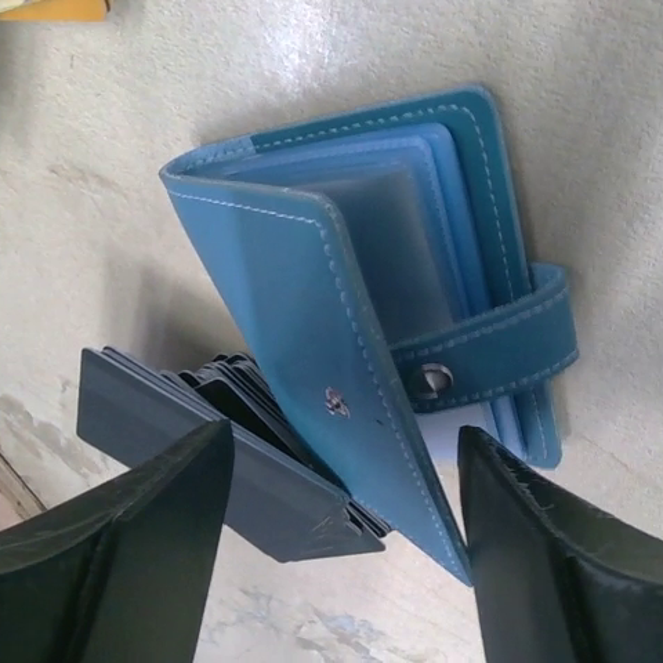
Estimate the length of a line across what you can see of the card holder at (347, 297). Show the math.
Real size ≈ 7.8 cm
Opposite edges: (271, 390), (563, 270)
Size in pixels = √((563 - 271)² + (390 - 270)²) = 316 px
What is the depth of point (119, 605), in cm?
7.4
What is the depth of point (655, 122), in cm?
10.9
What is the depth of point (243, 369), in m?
0.19
